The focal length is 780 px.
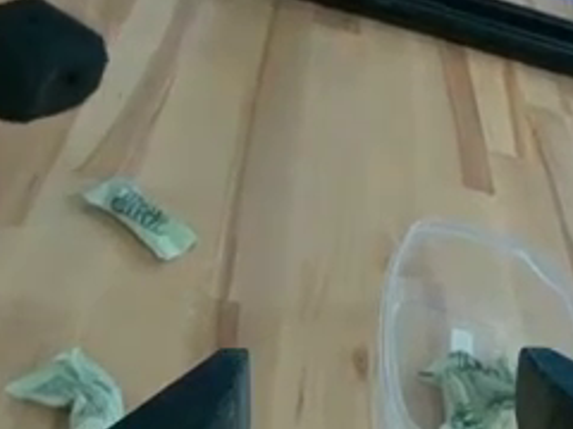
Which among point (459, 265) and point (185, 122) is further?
point (185, 122)

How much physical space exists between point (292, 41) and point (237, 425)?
1.688ft

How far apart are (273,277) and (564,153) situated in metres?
0.28

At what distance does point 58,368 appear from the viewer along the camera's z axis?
1.063 feet

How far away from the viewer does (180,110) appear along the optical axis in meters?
0.48

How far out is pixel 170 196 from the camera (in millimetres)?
423

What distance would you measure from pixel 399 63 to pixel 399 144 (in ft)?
0.36

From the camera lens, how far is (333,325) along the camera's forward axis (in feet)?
1.25

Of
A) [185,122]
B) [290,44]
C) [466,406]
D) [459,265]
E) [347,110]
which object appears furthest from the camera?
[290,44]

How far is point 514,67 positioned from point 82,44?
0.46m

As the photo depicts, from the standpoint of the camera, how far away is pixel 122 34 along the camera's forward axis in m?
0.53

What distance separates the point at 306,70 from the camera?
1.841 ft

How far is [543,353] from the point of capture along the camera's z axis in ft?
0.33

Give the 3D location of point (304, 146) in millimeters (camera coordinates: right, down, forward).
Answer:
(12, -42, 489)

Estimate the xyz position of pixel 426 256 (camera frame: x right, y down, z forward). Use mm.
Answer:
(80, 24, 439)

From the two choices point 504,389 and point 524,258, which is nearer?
point 504,389

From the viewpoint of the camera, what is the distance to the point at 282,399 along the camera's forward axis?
0.34 m

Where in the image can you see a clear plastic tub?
[473, 394]
